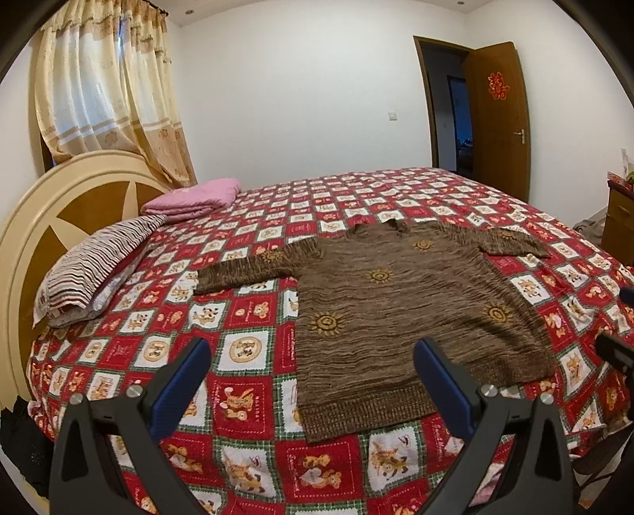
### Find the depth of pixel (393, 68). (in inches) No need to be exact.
Depth: 67 in.

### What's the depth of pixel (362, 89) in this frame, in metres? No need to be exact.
1.83 m or so.

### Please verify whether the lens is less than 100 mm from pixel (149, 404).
Yes

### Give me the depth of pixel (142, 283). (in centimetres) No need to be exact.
Somewhere near 58 cm.

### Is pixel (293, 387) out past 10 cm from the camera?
Yes

